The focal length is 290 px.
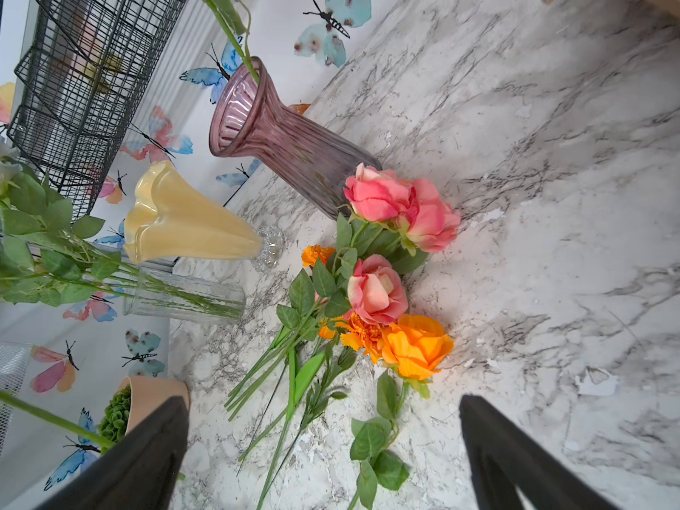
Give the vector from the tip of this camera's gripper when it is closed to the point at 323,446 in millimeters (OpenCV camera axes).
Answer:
(-16, 183, 278)

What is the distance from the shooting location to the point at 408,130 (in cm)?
40.4

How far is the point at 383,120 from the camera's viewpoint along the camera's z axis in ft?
1.433

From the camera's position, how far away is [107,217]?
70.0 centimetres

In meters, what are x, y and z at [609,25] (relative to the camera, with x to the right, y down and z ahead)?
(0.248, -0.199, 0.285)

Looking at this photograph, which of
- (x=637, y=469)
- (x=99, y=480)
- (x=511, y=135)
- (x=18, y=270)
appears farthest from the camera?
(x=18, y=270)

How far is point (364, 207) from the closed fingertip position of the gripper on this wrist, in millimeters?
236

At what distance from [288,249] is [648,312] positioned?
1.413 ft

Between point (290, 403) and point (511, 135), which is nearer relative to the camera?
point (511, 135)

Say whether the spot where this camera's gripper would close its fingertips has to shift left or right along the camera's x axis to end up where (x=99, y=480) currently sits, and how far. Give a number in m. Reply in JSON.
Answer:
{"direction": "left", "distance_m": 0.045}

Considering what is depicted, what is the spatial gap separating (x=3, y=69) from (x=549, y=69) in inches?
29.63

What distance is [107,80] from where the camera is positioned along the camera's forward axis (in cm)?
46.1

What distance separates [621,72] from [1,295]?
76.4cm

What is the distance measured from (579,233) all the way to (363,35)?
0.459m

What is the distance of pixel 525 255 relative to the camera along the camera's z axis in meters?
0.284

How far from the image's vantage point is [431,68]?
40.5cm

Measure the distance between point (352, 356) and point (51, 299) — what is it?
18.80 inches

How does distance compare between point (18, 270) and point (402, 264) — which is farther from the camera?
point (18, 270)

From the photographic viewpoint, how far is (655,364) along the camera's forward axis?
0.220 m

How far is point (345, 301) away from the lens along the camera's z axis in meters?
0.329

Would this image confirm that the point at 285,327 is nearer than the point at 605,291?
No

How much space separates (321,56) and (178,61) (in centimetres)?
25.8

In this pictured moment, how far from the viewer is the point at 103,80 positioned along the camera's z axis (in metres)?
0.459

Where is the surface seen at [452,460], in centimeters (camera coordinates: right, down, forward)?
(10.6, 18.2, 28.2)

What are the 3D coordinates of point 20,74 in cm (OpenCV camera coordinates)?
(-49.9, -26.3, 40.2)

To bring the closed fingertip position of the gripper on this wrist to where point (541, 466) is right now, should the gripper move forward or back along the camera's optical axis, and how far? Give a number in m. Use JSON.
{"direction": "back", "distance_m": 0.025}

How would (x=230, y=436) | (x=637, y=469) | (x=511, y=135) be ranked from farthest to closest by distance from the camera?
(x=230, y=436), (x=511, y=135), (x=637, y=469)
